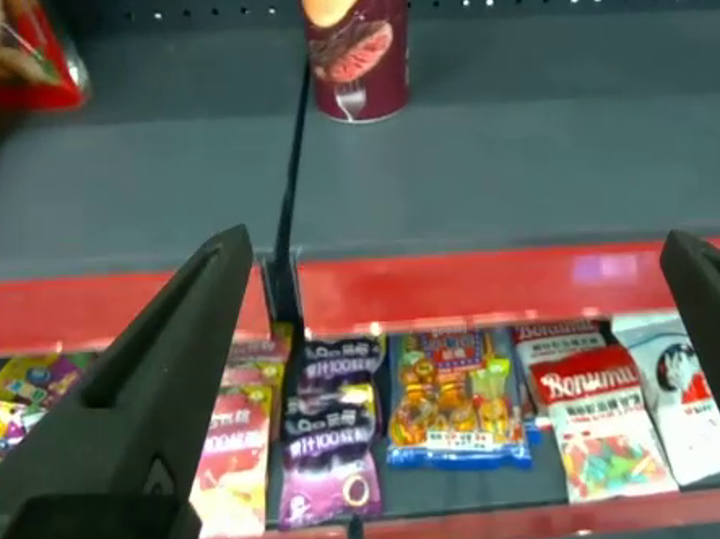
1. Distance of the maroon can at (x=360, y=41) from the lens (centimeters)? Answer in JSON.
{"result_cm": 32.3}
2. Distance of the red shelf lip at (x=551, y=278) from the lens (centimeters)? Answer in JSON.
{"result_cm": 26.7}
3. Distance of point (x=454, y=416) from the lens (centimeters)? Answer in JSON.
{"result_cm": 60.1}
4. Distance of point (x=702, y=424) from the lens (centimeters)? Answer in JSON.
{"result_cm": 56.8}
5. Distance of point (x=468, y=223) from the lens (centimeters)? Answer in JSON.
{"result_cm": 27.7}
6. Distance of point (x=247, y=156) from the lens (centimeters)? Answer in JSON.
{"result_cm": 34.2}
